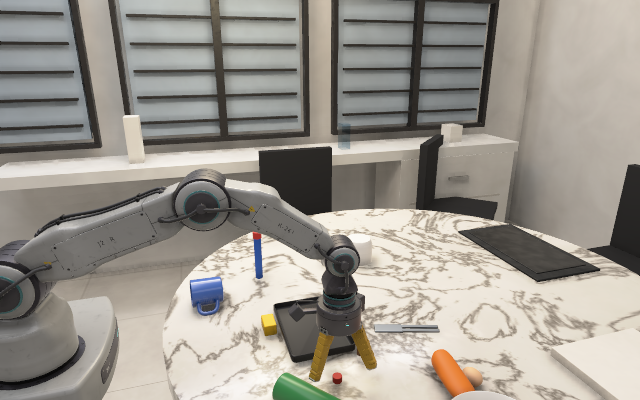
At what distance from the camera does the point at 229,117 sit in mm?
2778

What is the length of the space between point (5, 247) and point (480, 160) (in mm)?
2894

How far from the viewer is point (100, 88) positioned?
2.64 m

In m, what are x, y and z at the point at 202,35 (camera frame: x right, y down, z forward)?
(-0.720, -1.008, 2.585)

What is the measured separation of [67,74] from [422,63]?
2.31 m

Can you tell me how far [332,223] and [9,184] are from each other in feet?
5.75

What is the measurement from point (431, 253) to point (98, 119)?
2295mm

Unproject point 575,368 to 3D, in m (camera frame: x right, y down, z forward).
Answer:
(0.531, 0.350, 0.876)

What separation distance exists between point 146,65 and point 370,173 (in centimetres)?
177.6

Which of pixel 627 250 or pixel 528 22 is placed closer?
pixel 627 250

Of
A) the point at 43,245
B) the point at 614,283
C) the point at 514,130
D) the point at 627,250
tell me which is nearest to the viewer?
the point at 43,245

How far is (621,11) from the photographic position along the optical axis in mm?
2748

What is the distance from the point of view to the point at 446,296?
46.25 inches

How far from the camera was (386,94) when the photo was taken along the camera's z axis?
10.016 feet

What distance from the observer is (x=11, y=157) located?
261.2 centimetres

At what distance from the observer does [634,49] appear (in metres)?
2.69

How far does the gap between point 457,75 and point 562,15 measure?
91.0 centimetres

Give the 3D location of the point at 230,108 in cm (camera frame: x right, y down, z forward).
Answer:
(-58.6, -59.9, 276.3)

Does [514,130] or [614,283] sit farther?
[514,130]

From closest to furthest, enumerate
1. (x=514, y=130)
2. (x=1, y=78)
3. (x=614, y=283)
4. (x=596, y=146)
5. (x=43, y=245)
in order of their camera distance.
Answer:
1. (x=43, y=245)
2. (x=614, y=283)
3. (x=1, y=78)
4. (x=596, y=146)
5. (x=514, y=130)

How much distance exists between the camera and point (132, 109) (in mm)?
2730

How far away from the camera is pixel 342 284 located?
777 mm

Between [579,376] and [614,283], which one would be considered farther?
[614,283]
